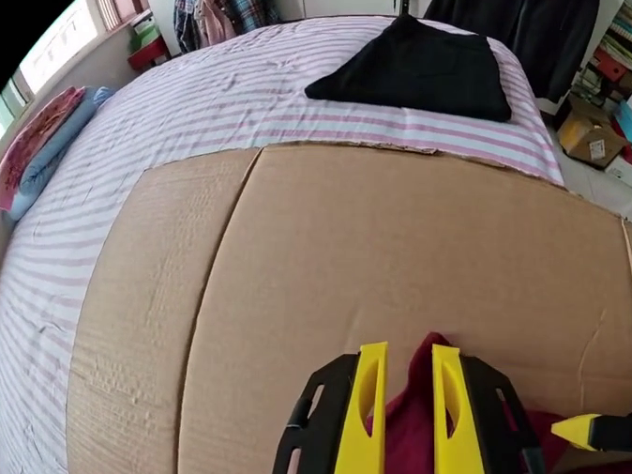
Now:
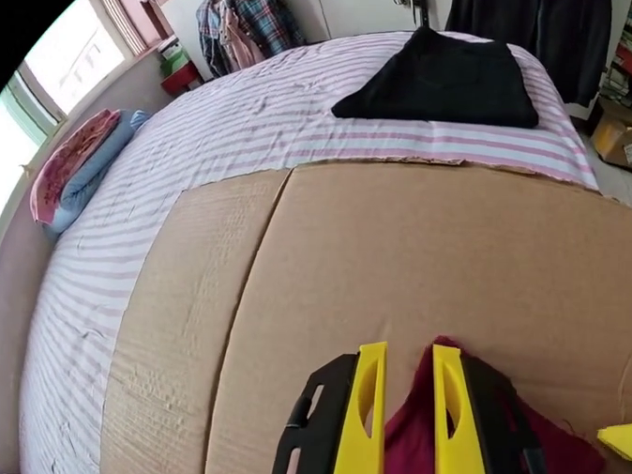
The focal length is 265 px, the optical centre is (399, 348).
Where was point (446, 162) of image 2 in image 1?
[419, 151]
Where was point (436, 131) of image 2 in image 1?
[409, 119]
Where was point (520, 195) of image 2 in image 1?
[490, 187]
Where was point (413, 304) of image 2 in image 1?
[386, 289]
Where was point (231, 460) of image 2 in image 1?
[204, 452]
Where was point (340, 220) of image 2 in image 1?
[311, 203]
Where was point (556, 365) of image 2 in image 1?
[521, 348]
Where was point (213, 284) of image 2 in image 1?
[177, 269]
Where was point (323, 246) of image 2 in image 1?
[293, 229]
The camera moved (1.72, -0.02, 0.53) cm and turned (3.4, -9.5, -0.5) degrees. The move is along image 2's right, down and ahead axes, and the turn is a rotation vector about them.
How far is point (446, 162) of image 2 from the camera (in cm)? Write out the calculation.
Match in image 1: (419, 151)
Lens distortion: too large to triangulate
Estimated depth: about 30.1 cm
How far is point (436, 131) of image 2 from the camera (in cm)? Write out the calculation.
Match in image 1: (409, 119)
Lens distortion: too large to triangulate
Estimated depth: about 33.7 cm
